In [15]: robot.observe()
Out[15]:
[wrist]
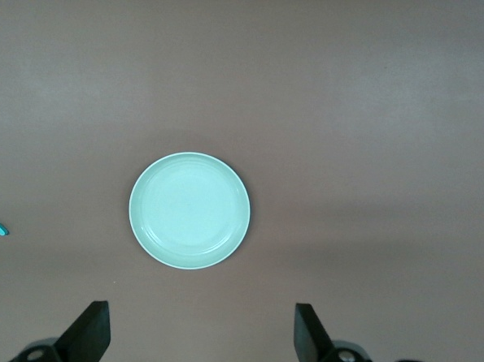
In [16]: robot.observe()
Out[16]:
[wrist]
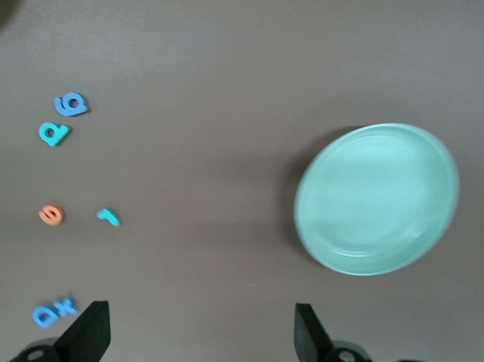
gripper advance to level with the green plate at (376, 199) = 0.242 m.
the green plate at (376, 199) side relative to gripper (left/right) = Right.
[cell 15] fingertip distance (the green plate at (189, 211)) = 0.378 m.
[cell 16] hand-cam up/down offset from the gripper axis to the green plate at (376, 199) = 0.028 m up.
